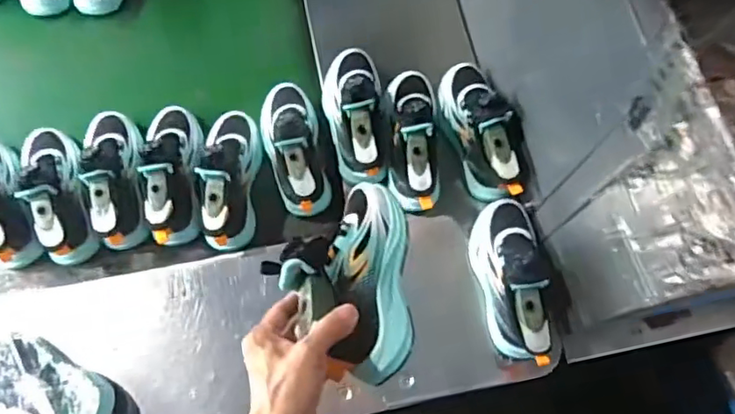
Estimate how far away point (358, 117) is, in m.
0.75
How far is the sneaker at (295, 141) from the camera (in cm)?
80.9
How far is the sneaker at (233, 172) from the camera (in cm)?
78.0
